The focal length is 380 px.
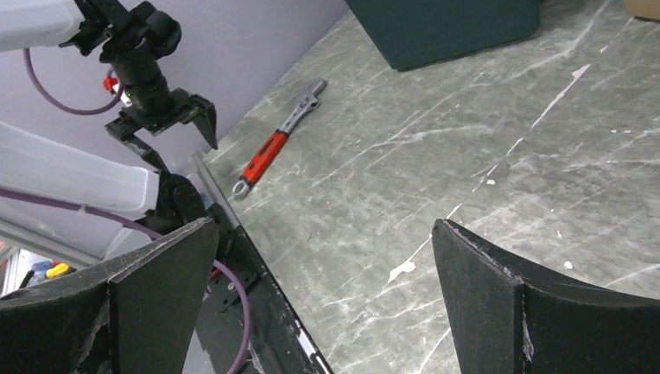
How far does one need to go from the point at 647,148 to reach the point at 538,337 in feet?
1.188

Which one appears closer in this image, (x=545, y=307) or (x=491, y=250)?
(x=545, y=307)

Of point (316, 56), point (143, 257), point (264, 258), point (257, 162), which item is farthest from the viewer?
point (316, 56)

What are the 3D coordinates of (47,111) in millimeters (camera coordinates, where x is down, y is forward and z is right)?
(-125, 624, -467)

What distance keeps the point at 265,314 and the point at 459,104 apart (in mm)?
357

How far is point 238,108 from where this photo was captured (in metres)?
0.779

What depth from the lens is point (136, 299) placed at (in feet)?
0.306

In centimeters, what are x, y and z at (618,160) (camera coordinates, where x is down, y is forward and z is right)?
(-2.5, 33.5, 26.6)

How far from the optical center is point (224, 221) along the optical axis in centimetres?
59.7

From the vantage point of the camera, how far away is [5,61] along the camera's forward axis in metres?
0.572

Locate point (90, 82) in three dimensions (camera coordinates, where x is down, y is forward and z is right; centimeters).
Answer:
(-17.6, 63.0, -40.2)

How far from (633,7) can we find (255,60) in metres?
0.601

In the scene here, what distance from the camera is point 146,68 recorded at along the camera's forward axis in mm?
506

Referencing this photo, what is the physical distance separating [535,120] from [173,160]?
660 mm

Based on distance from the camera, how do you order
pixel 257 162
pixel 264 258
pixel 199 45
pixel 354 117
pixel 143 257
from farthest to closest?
pixel 199 45 → pixel 257 162 → pixel 354 117 → pixel 264 258 → pixel 143 257

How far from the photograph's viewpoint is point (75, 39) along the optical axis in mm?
451

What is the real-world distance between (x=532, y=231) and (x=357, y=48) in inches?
18.21

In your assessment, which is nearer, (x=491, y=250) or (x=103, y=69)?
(x=491, y=250)

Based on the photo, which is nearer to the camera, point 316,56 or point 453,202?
point 453,202

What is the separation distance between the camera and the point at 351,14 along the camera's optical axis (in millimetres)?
759

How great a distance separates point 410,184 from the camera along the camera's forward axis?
44.9 cm

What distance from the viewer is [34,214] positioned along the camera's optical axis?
0.687 metres

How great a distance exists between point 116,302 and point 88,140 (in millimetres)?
713
